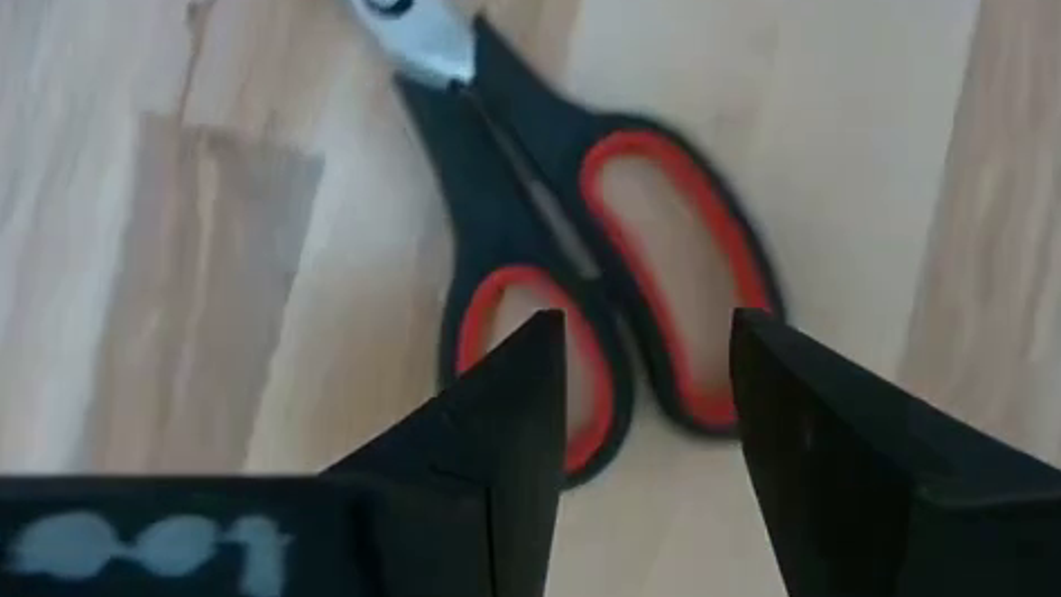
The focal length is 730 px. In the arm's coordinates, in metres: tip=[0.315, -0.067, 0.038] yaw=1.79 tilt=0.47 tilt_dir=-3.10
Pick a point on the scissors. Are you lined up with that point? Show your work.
Scissors: at (586, 290)
Where the gripper would land: (623, 330)
Error right in the image ≈ -0.008 m
Error up in the image ≈ 0.009 m
Image right, in the arm's axes = (cos(yaw), sin(yaw)) = (cos(1.79), sin(1.79)) = (-0.217, 0.976)
Image up, in the arm's axes = (-sin(yaw), cos(yaw)) = (-0.976, -0.217)
Move = error right * image right + error up * image up = -0.008 * (-0.217, 0.976) + 0.009 * (-0.976, -0.217) = (-0.007, -0.010) m
Target = tip + move = (0.315, -0.067) + (-0.007, -0.010) = (0.308, -0.077) m
Length of the move = sqrt((-0.007)^2 + (-0.010)^2) = 0.012 m
Lined up (within 0.02 m)? 0.012 < 0.02, so yes
